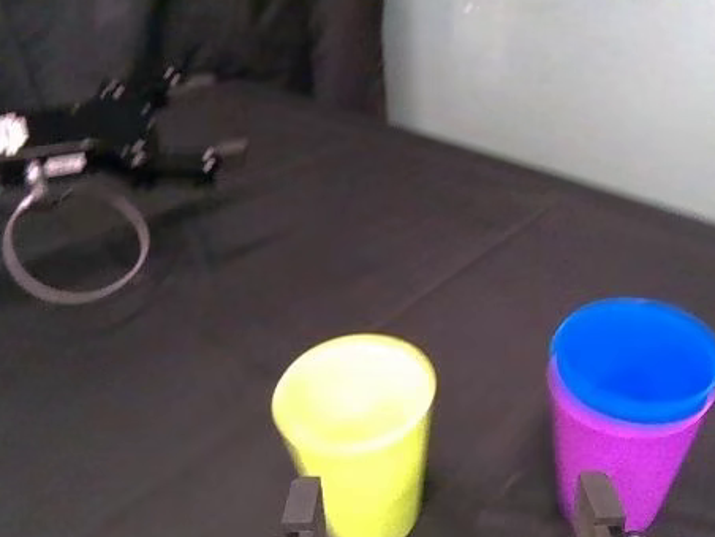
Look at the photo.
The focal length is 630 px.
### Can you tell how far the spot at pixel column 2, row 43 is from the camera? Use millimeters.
about 787 millimeters

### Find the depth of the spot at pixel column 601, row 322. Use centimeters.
about 26.3 centimeters

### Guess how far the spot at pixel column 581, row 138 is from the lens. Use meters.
about 0.851 meters

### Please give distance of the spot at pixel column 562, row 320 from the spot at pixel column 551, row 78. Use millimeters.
about 553 millimeters

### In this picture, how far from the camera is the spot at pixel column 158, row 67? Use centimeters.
about 87.8 centimeters

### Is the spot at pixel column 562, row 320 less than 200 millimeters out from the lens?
no

